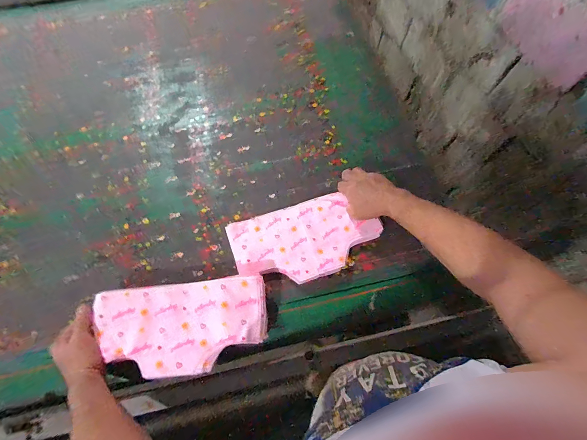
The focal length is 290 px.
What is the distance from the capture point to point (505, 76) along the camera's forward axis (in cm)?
112.2

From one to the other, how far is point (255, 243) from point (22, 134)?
27.78 inches

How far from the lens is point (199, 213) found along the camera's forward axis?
2.239 ft

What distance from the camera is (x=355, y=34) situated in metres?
0.840

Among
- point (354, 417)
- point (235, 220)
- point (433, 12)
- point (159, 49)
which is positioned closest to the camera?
point (354, 417)

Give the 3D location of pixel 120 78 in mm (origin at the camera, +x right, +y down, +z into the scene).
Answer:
(-503, -412, 831)

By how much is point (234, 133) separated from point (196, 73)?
253 millimetres

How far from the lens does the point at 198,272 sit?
627mm

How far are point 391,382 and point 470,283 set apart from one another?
20.9 cm

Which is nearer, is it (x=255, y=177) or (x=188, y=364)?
(x=188, y=364)

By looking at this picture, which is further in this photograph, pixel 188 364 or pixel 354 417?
pixel 188 364

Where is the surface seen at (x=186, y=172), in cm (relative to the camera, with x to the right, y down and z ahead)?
(-27.0, -12.0, 72.0)

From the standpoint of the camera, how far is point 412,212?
525mm

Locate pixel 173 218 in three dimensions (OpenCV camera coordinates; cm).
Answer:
(-28.6, -0.4, 67.9)

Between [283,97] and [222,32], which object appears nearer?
[283,97]

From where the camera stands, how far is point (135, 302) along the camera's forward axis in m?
0.535

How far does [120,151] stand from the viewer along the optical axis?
74.2 cm

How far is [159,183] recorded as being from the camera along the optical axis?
0.712 m

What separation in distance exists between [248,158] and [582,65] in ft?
3.549

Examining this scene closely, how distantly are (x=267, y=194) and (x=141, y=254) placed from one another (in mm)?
316

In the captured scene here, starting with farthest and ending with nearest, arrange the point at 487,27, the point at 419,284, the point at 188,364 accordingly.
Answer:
the point at 487,27, the point at 419,284, the point at 188,364

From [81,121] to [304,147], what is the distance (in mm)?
614

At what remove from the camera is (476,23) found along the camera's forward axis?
47.05 inches
